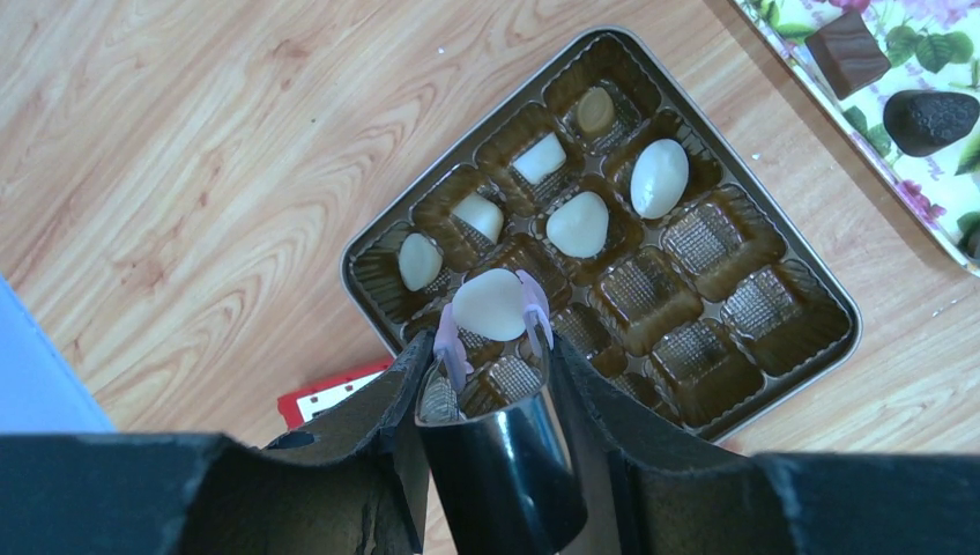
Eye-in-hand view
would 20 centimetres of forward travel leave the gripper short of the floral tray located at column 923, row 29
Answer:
No
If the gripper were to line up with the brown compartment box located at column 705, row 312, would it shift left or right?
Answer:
Right
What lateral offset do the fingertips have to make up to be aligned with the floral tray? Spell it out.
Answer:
Right: twenty centimetres
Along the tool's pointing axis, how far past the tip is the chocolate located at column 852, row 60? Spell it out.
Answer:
Fifteen centimetres
